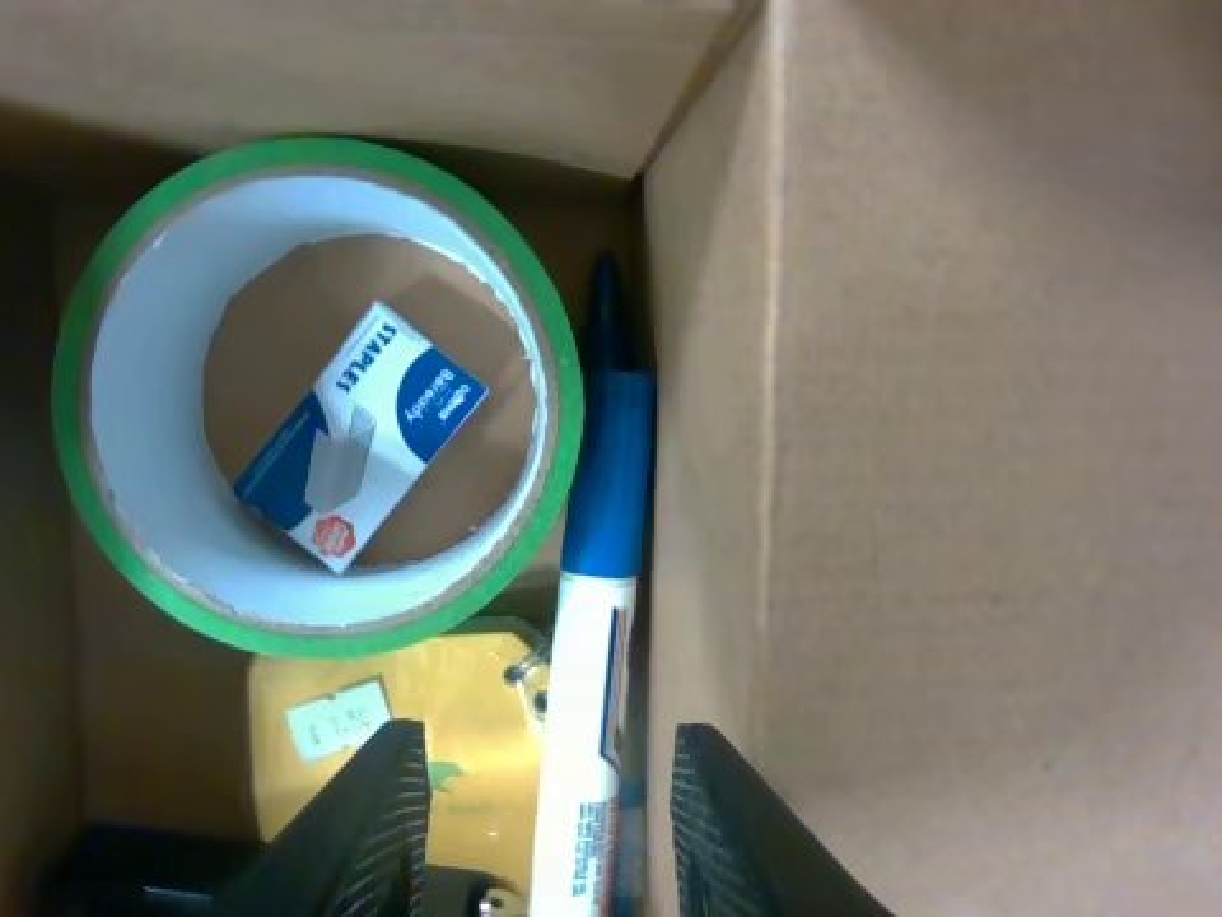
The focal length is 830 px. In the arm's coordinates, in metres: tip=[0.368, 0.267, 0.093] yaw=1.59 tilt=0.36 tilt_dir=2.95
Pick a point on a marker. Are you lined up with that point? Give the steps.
Marker: at (602, 551)
Spot straight below the gripper: (523, 572)
Offset right in the image ≈ 0.013 m
Offset up in the image ≈ 0.012 m
Image right, in the arm's axes = (cos(yaw), sin(yaw)) = (cos(1.59), sin(1.59)) = (-0.019, 1.000)
Image up, in the arm's axes = (-sin(yaw), cos(yaw)) = (-1.000, -0.019)
Move = offset right × image right + offset up × image up = 0.013 × (-0.019, 1.000) + 0.012 × (-1.000, -0.019) = (-0.012, 0.013) m
New position = tip + move = (0.368, 0.267) + (-0.012, 0.013) = (0.356, 0.280) m
Length of the move = √((-0.012)² + 0.013²) = 0.018 m
Lined up (within 0.02 m)? 0.018 < 0.02, so yes
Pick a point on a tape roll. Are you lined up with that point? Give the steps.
Tape roll: at (281, 194)
Spot straight below the gripper: (523, 572)
Offset right in the image ≈ -0.044 m
Offset up in the image ≈ 0.076 m
Image right, in the arm's axes = (cos(yaw), sin(yaw)) = (cos(1.59), sin(1.59)) = (-0.019, 1.000)
Image up, in the arm's axes = (-sin(yaw), cos(yaw)) = (-1.000, -0.019)
Move = offset right × image right + offset up × image up = -0.044 × (-0.019, 1.000) + 0.076 × (-1.000, -0.019) = (-0.075, -0.045) m
New position = tip + move = (0.368, 0.267) + (-0.075, -0.045) = (0.293, 0.222) m
Length of the move = √((-0.075)² + (-0.045)²) = 0.087 m
Lined up (within 0.02 m)? 0.087 ≥ 0.02, so no
